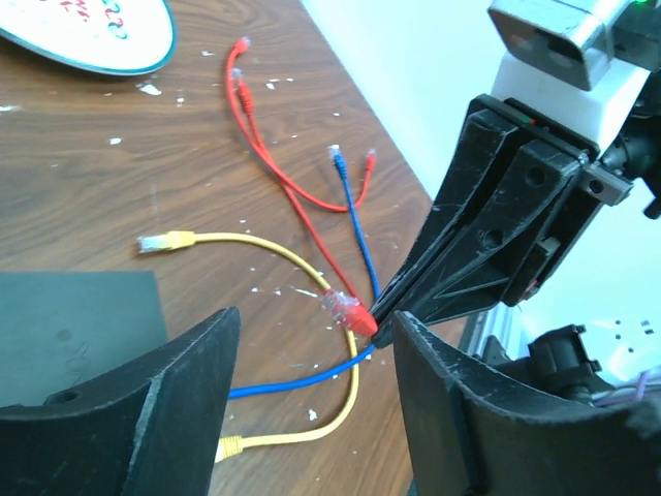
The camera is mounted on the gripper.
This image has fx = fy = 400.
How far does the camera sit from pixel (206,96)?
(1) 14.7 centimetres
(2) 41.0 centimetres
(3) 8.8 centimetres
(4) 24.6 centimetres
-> 2
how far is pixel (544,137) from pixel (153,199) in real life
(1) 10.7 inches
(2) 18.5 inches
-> 1
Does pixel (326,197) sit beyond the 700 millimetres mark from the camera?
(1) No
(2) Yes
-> 1
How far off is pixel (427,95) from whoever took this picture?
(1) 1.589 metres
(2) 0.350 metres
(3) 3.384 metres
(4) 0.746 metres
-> 4
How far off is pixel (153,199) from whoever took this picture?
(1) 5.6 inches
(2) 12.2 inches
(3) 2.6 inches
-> 2
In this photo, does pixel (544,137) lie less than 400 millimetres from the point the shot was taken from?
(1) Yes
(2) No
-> 1
